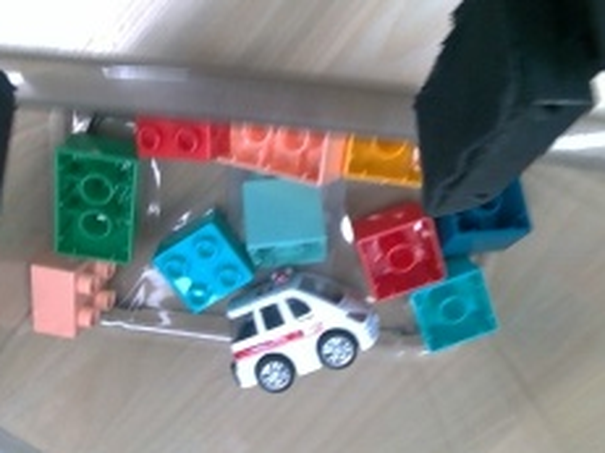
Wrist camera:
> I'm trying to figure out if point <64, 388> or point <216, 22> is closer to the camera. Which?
point <216, 22>
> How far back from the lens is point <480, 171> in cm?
8.3
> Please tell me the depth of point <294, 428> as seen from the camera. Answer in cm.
31.0
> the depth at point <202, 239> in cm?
24.1
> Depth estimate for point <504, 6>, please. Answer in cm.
6.8
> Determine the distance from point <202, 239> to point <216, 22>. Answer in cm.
9.0
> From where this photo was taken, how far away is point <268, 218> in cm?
22.4
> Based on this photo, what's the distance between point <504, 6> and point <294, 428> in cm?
27.8
